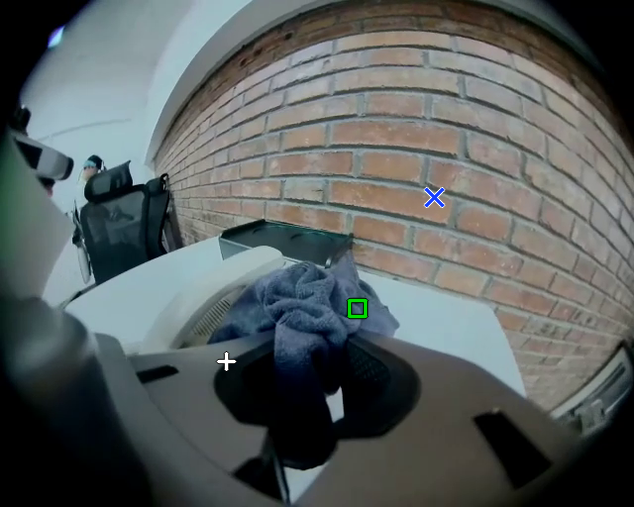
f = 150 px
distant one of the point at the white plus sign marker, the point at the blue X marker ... the point at the blue X marker
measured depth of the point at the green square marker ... 0.099 m
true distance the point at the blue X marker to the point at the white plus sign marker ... 0.320 m
